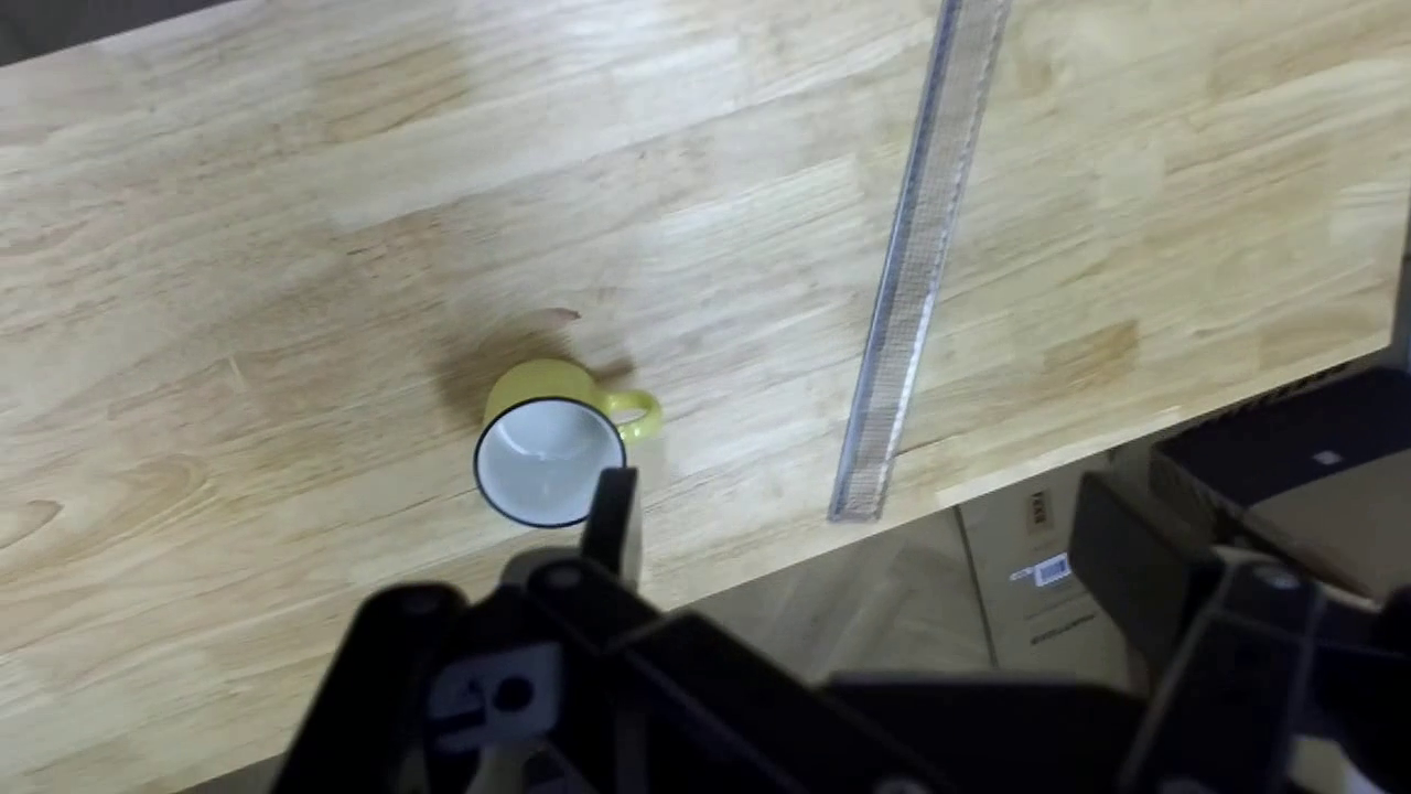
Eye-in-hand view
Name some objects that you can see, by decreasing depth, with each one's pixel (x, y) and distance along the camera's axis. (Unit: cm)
cardboard box: [1038, 615], 180.6 cm
yellow enamel mug: [549, 432], 58.9 cm
clear plastic ruler: [968, 35], 54.9 cm

